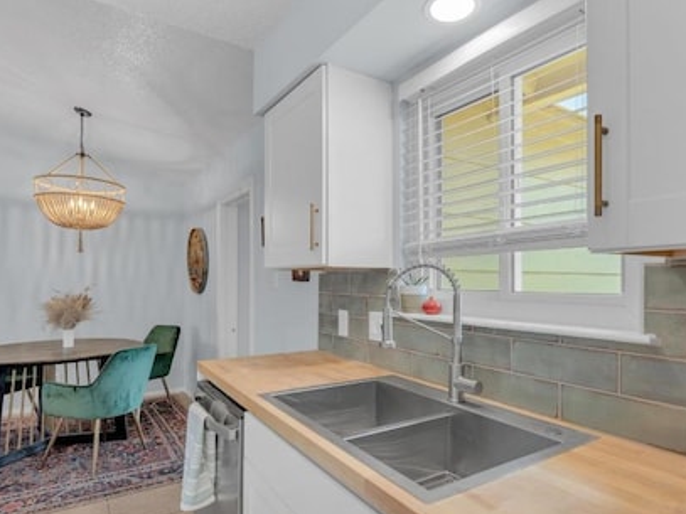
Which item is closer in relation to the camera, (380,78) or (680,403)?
(680,403)

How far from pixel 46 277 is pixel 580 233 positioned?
499 cm

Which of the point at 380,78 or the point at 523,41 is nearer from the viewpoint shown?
the point at 523,41

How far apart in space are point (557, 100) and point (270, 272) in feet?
7.08

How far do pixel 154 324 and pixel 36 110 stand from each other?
232cm

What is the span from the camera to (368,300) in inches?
76.5

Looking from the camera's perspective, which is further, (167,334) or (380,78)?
(167,334)

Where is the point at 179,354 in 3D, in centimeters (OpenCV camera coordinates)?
(-176, 108, 508)

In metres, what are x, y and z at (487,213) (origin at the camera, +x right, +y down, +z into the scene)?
(0.47, -0.14, 1.46)

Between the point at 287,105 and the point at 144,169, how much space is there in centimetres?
367

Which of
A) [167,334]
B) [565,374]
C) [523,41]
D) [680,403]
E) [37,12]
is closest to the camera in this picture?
[680,403]

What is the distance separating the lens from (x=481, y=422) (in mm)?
1196

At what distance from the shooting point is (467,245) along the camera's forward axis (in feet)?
4.96

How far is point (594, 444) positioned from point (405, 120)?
4.35ft

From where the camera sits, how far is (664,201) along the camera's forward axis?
64cm

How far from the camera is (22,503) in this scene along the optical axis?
2.69 meters

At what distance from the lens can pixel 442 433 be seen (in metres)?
1.25

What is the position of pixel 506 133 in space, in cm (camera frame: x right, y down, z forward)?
(50, -37, 137)

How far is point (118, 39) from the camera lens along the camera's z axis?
2482mm

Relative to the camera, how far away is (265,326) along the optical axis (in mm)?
3100

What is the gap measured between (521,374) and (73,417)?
3.08m

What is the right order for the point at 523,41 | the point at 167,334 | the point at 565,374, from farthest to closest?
the point at 167,334, the point at 523,41, the point at 565,374

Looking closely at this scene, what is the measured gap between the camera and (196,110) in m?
3.35
